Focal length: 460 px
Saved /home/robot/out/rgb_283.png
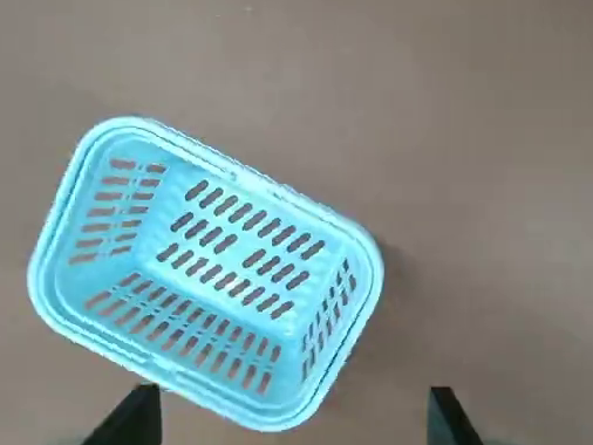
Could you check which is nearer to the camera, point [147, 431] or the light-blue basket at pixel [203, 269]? point [147, 431]
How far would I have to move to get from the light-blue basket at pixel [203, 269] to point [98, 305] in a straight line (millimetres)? 153
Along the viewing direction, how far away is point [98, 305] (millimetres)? 510
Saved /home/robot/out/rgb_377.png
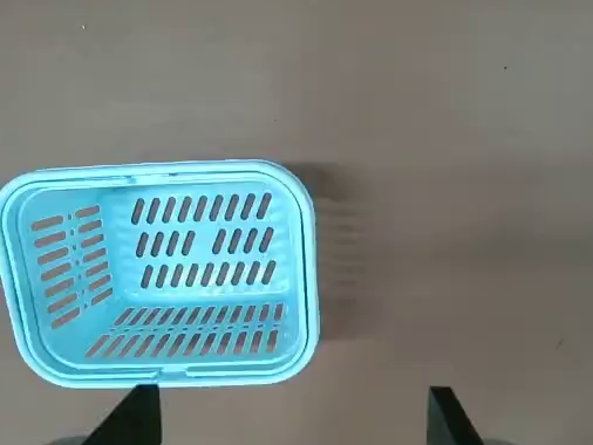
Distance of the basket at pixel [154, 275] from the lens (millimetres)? 656
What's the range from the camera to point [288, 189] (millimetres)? 440
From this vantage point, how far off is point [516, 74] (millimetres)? 570
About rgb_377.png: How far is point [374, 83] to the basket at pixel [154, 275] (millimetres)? 401
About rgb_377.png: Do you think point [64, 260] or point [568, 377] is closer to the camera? point [64, 260]
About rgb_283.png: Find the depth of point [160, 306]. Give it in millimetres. 567
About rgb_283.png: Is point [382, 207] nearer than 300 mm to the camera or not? No
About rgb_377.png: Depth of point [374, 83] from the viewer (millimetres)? 586
